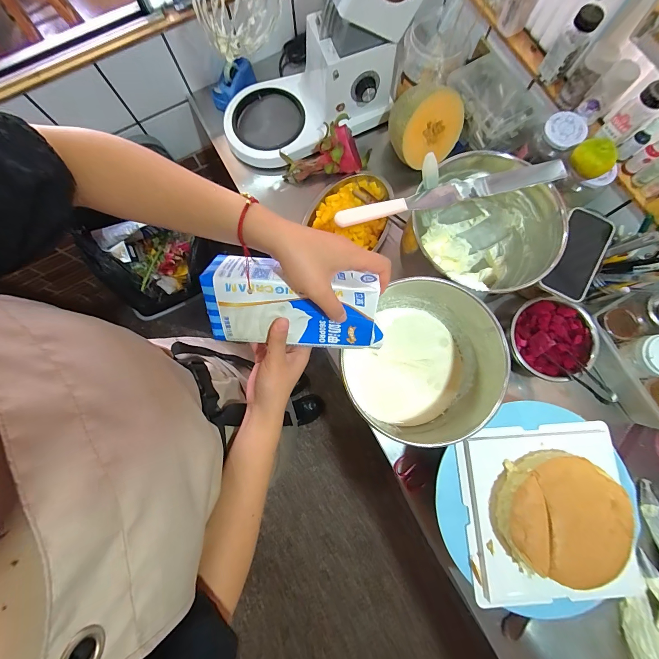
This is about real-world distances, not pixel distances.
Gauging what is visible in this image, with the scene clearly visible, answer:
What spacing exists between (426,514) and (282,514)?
93.6 centimetres

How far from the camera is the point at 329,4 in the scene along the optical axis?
566mm

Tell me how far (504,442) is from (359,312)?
326 mm

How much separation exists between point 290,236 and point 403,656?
68.10 inches

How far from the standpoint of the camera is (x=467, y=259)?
668 millimetres

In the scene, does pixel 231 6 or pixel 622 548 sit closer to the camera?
pixel 622 548

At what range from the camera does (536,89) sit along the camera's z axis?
0.65 meters

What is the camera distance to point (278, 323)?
0.37 metres

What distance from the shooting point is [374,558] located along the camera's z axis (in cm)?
127.4

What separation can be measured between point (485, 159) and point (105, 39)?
2.543 ft

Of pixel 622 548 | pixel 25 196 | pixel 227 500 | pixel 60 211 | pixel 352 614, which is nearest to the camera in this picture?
pixel 25 196

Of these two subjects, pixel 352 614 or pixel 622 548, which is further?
pixel 352 614

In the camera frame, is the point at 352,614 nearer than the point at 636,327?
No

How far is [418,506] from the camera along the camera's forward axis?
0.58 m

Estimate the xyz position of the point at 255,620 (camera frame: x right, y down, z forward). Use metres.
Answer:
(-0.296, 1.168, 1.260)

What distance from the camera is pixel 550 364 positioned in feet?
1.93

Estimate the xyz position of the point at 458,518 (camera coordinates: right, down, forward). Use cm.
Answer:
(19.4, 28.3, 47.1)

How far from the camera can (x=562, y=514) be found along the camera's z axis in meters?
0.41

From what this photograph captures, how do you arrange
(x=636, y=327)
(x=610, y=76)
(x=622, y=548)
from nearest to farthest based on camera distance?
1. (x=622, y=548)
2. (x=610, y=76)
3. (x=636, y=327)

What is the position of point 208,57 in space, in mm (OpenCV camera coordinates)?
(-279, -625, 722)

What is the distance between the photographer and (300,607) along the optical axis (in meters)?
1.27

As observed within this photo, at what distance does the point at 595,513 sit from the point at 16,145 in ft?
2.36

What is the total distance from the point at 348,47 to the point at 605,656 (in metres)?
1.24
